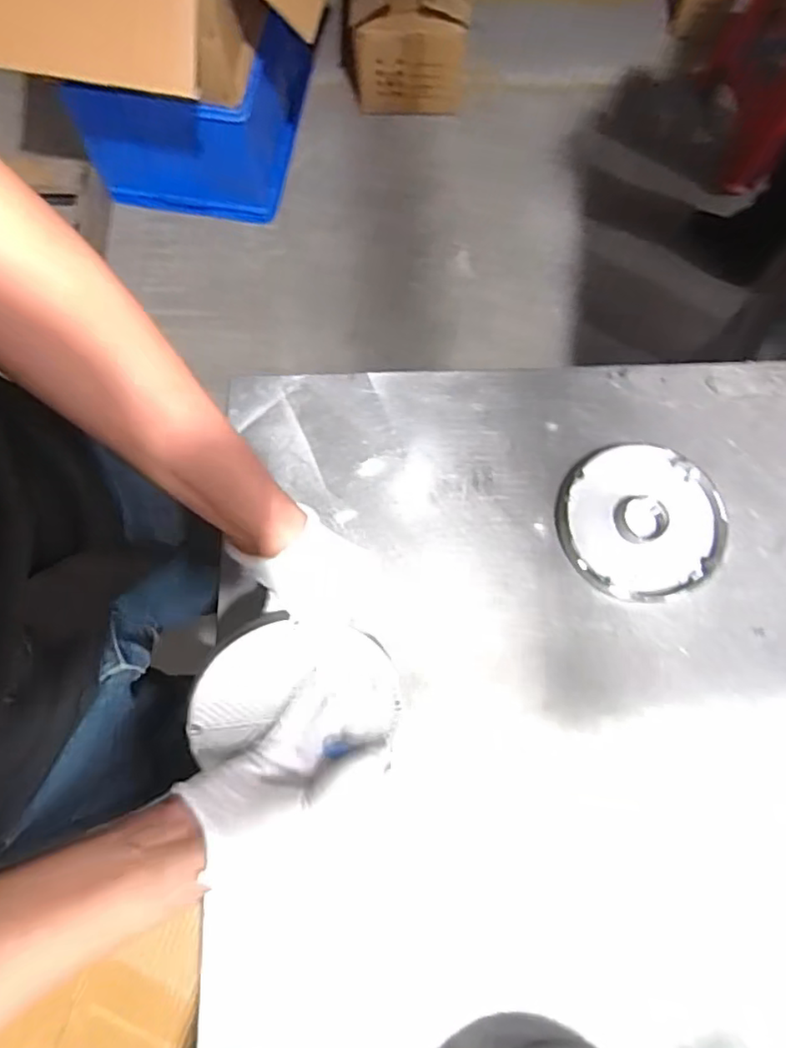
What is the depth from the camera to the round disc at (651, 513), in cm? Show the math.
Edges: (554, 523), (727, 523)
Physical size across the view: about 15.2 cm
Size in pixels = 727 - 554 = 173 px
Focal length: about 620 px
Depth = focal length * physical size / size in pixels = 620 * 15.2 / 173 = 54.5 cm
